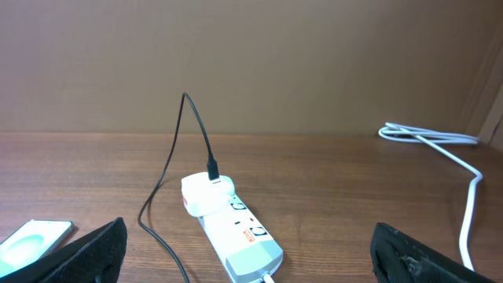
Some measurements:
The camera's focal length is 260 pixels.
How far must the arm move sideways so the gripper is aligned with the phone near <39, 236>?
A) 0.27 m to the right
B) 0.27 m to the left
B
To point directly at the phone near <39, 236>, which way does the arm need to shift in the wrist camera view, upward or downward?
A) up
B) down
B
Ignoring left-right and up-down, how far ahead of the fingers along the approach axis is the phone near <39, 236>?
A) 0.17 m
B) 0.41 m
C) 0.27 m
A
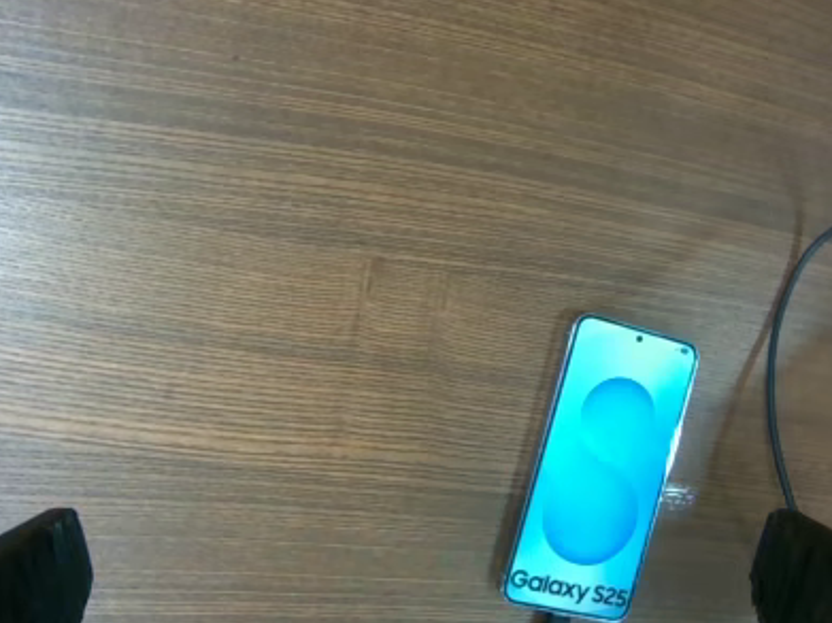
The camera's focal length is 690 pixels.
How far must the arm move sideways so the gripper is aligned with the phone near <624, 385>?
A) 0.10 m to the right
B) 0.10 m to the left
A
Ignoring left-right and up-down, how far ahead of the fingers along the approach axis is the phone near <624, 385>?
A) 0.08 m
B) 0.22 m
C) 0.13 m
B
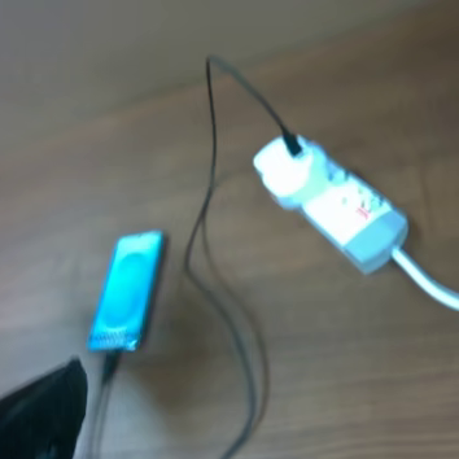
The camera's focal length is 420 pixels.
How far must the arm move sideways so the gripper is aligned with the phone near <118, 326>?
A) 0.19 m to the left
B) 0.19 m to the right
A
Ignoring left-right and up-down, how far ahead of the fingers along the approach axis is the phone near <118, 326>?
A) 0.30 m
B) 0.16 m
A
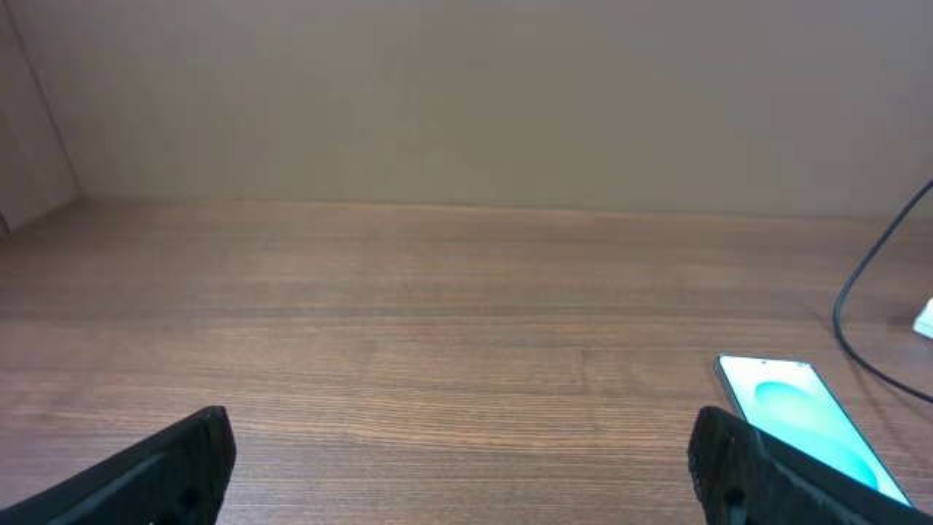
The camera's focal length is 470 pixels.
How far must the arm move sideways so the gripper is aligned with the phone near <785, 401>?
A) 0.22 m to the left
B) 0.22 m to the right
B
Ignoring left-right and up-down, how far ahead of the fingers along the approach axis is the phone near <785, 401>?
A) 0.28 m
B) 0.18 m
B
